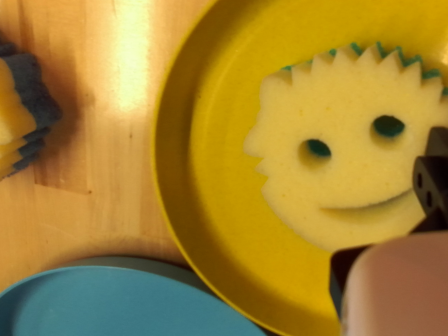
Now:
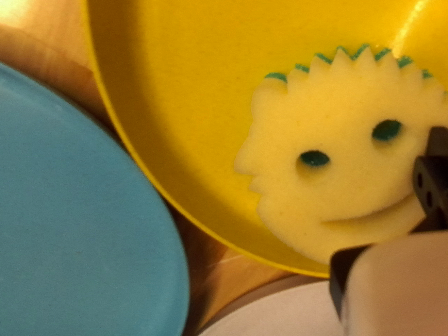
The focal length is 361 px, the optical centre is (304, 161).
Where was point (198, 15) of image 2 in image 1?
[237, 194]
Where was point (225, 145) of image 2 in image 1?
[287, 268]
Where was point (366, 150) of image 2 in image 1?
moved
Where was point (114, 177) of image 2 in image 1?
[222, 306]
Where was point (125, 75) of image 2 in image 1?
[205, 249]
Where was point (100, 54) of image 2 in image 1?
[185, 249]
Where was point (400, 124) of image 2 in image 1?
moved
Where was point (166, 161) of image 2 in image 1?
[249, 293]
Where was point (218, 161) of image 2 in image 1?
[286, 279]
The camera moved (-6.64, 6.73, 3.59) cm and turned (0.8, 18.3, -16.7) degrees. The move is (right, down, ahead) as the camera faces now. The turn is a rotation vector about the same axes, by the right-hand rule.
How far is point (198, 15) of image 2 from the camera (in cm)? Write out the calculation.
Match in image 1: (237, 194)
Lens distortion: small
With the camera's turn undone = (237, 194) rotated by (-0.8, -18.3, 16.7) degrees = (98, 162)
Disparity in y = 162 - 15 = 147 px
Pixels from centre = 162 - 161 = 1 px
Depth = (focal length · move down - pixels from centre · move ahead) / disparity = (361 · 6.73 - 1 · 3.59) / 147 = (2429.53 - 3.59) / 147 = 2425.94 / 147 = 16.5 cm
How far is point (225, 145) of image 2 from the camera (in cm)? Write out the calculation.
Match in image 1: (287, 268)
Lens distortion: small
With the camera's turn undone = (287, 268) rotated by (-0.8, -18.3, 16.7) degrees = (132, 255)
Disparity in y = 255 - 145 = 110 px
Pixels from centre = 255 - 161 = 94 px
Depth = (focal length · move down - pixels from centre · move ahead) / disparity = (361 · 6.73 - 94 · 3.59) / 110 = (2429.53 - 337.46) / 110 = 2092.07 / 110 = 19.0 cm
